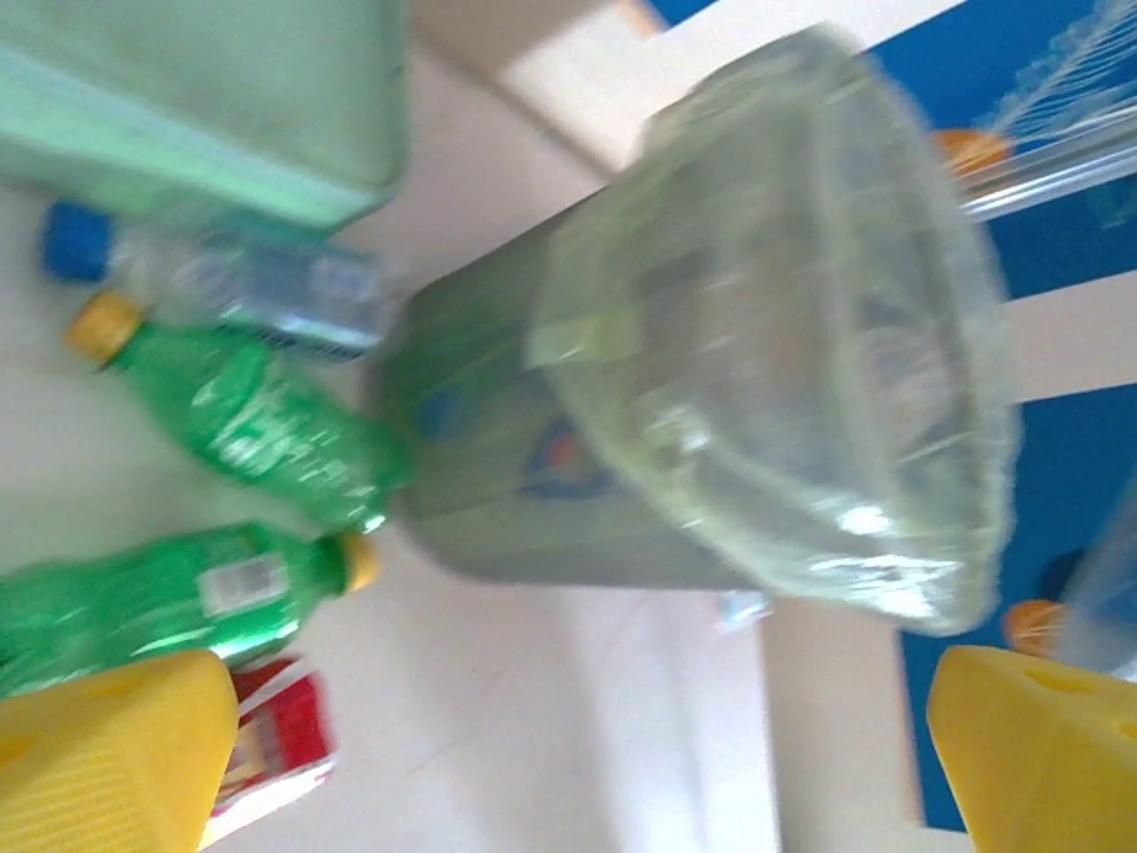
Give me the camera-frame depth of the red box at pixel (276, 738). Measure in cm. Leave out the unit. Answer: 28
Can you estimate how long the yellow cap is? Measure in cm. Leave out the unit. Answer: 3
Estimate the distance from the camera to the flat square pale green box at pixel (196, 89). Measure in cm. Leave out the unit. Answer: 27
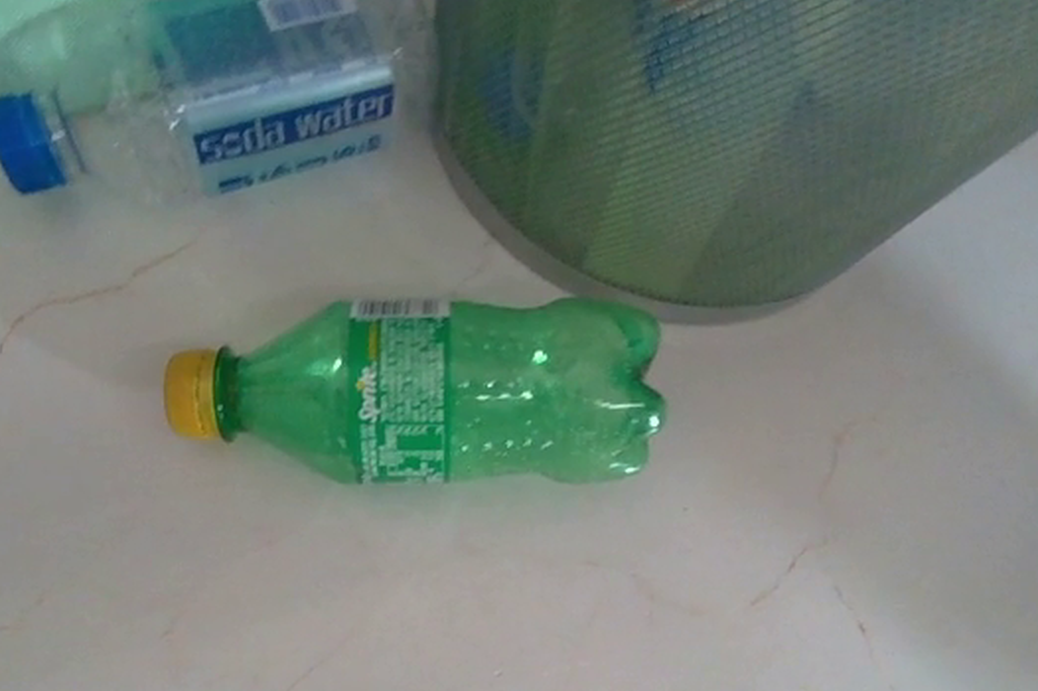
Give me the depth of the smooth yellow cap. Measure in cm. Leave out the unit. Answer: 25
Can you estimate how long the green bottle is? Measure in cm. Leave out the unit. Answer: 16
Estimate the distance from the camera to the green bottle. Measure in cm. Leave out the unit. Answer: 24
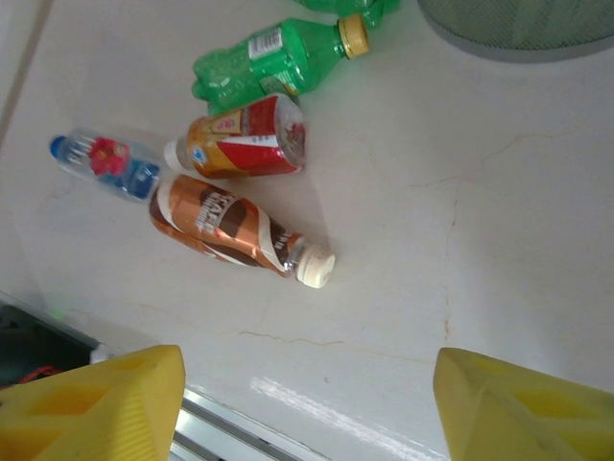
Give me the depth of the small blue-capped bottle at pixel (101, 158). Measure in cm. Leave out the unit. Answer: 38
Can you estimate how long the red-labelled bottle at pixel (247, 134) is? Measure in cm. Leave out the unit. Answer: 12
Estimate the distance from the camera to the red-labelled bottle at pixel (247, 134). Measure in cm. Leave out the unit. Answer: 30
